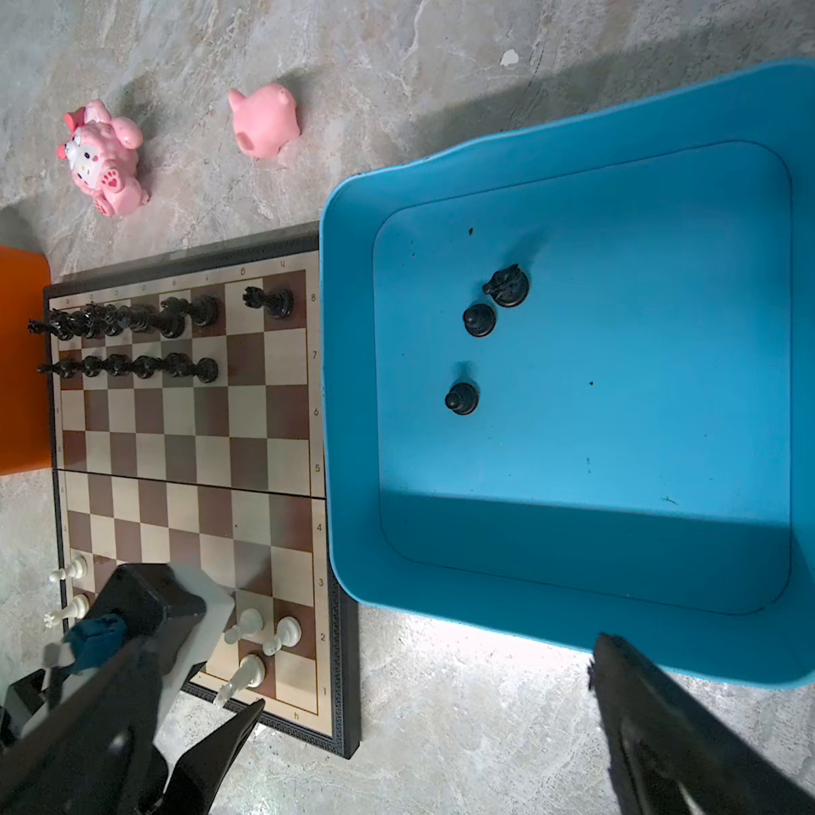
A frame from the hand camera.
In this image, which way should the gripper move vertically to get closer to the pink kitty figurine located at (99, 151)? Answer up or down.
Up.
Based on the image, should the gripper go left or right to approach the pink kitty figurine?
Left.
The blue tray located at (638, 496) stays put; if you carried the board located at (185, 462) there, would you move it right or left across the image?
Right.
